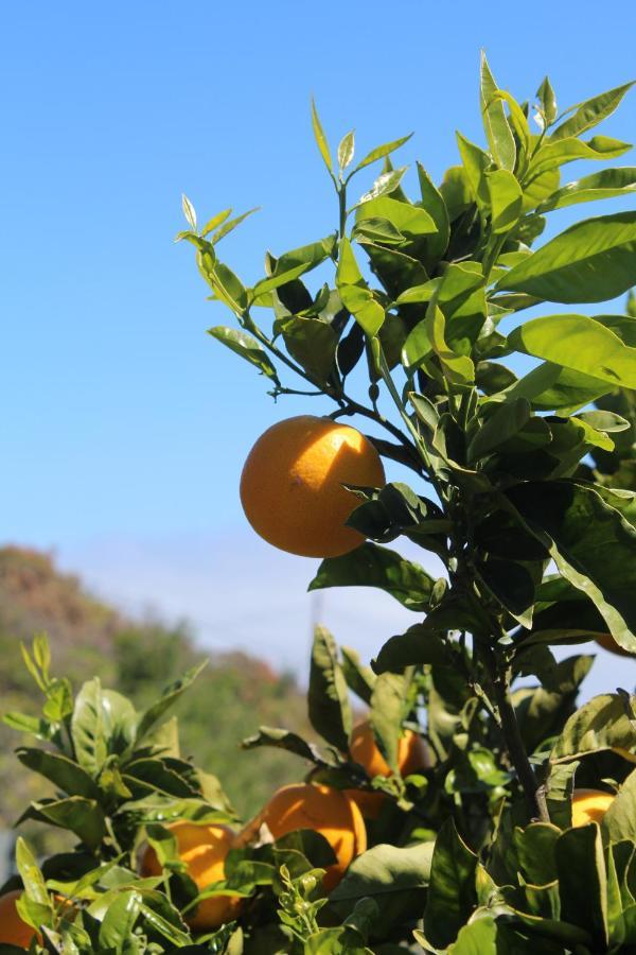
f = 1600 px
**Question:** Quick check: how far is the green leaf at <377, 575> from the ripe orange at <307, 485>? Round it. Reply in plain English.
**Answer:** The distance separating the green leaf at <377, 575> and the ripe orange at <307, 485> is roughly 3 inches.

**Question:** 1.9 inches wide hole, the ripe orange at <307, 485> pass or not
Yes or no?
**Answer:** no

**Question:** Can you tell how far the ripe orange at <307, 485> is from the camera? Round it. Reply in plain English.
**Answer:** The distance between the lens and the ripe orange at <307, 485> is 33 inches.

